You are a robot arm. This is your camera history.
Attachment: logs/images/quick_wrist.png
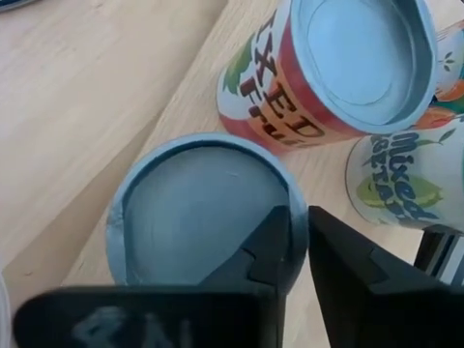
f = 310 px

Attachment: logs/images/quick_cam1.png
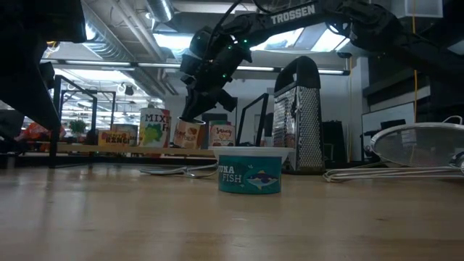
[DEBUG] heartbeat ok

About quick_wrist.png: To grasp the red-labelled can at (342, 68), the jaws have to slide right.
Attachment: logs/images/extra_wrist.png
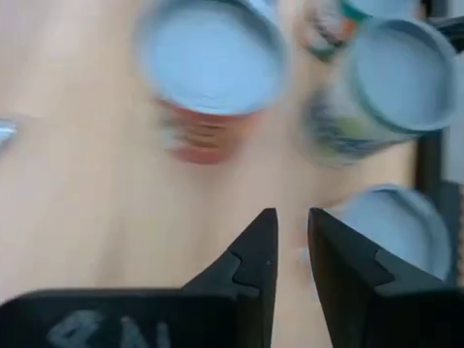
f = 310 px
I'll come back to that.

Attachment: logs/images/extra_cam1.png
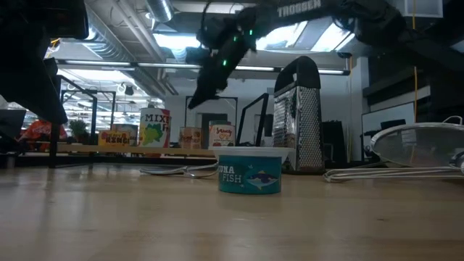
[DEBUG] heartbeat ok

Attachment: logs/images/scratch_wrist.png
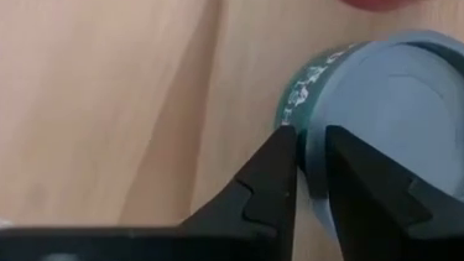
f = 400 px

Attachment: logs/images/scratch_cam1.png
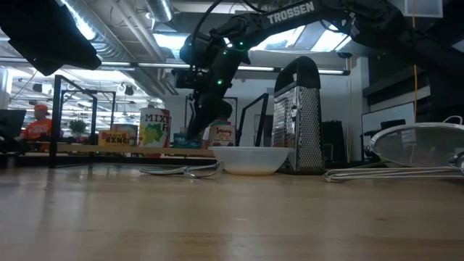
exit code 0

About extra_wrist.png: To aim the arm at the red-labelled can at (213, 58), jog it 3.3 cm left and 5.5 cm up.
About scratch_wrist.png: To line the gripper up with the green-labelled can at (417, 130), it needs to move 3.7 cm right.
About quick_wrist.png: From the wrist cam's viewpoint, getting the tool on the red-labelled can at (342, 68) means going up.
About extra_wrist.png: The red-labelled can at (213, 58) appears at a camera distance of 14.0 cm.
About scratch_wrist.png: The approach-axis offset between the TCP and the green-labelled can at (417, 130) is 1.8 cm.
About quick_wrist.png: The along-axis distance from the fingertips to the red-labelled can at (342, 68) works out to 2.0 cm.
